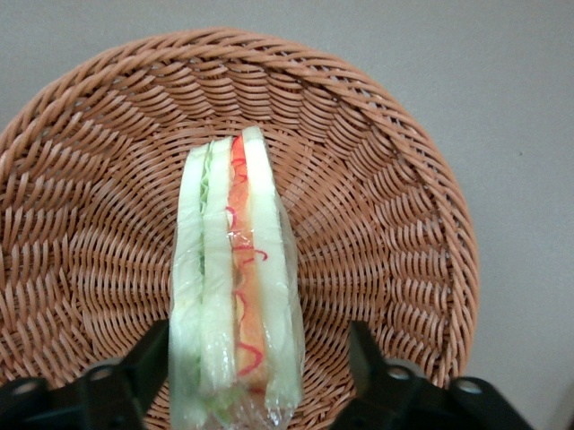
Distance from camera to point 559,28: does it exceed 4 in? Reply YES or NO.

YES

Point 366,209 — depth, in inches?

9.2

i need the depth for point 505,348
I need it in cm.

26.3

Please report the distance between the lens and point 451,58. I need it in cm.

23.6

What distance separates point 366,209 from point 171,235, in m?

0.132

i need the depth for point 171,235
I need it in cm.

23.6

